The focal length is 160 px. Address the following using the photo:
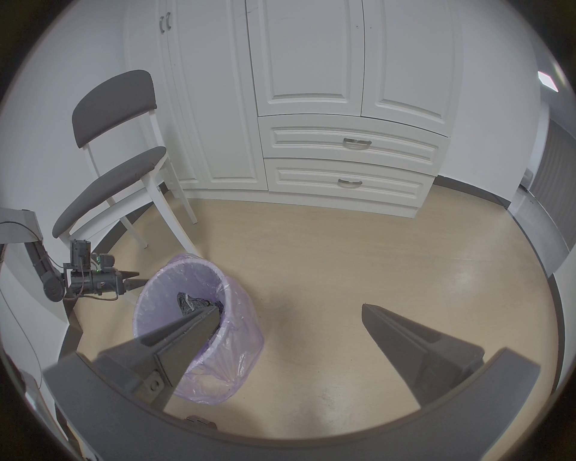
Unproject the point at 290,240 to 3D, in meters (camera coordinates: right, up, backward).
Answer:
(0.014, -0.039, -0.653)

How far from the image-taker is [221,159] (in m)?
0.71

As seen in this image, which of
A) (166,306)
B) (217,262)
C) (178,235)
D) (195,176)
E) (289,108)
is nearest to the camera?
(166,306)

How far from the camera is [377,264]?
0.53 meters

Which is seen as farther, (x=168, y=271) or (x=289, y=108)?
(x=289, y=108)

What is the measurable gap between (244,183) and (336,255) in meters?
0.58

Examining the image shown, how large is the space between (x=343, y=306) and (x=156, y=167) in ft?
2.22

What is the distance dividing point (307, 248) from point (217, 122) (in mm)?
681

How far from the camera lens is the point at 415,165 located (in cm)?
50.3

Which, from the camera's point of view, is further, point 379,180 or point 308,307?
point 379,180

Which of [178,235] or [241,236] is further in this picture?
[241,236]

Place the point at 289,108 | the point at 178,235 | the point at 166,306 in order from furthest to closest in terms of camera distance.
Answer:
the point at 289,108, the point at 178,235, the point at 166,306

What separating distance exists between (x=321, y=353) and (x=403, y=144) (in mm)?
766

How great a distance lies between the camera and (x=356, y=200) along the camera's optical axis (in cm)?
72.3

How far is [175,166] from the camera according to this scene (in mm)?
797

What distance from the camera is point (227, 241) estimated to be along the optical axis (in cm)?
67.2

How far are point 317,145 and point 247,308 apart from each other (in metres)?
0.61

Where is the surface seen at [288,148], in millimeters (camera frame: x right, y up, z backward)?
(5, 347, -609)

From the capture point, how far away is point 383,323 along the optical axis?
6.5 centimetres

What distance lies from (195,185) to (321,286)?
0.92 metres

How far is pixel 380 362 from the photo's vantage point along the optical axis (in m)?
0.30

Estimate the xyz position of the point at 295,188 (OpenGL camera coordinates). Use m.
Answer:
(0.043, 0.211, -0.753)

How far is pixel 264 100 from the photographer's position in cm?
48.6
